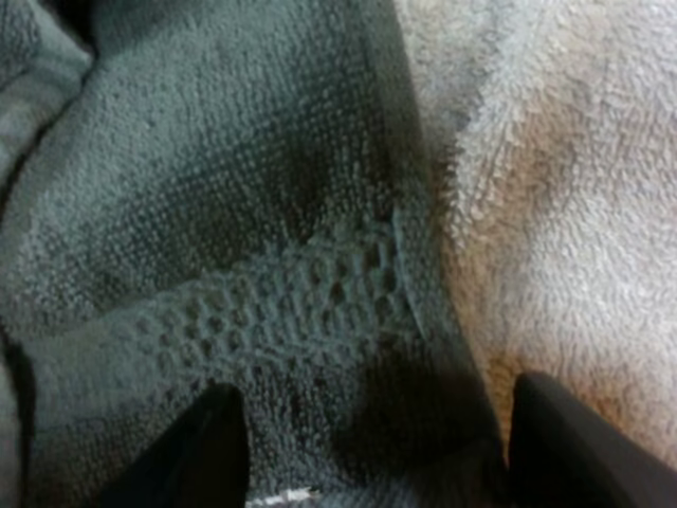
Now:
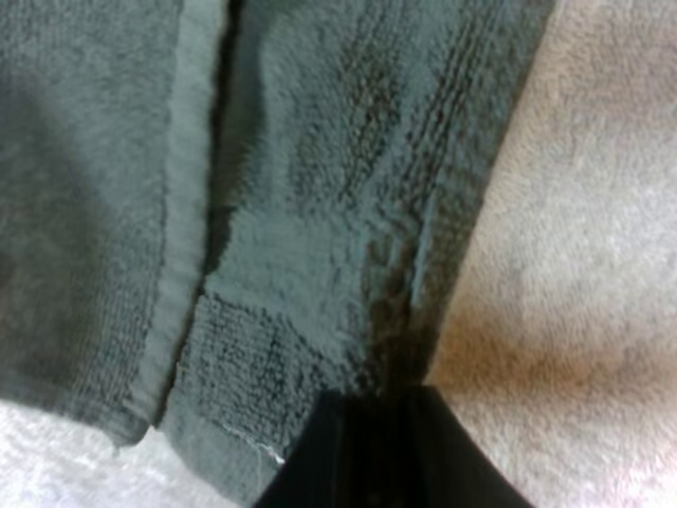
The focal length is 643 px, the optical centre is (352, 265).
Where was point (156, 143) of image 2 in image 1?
out of view
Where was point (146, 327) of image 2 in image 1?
out of view
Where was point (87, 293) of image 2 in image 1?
out of view
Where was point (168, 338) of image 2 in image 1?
out of view
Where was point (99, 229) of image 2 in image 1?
out of view
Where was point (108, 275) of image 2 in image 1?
out of view
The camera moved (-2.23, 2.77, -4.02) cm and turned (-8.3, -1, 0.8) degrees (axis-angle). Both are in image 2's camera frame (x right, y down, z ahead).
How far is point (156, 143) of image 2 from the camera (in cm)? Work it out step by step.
In image 1: out of view, so can't triangulate
Estimated depth ≈ 14.2 cm
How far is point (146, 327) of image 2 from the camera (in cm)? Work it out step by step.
In image 1: out of view, so can't triangulate
Estimated depth ≈ 15.5 cm
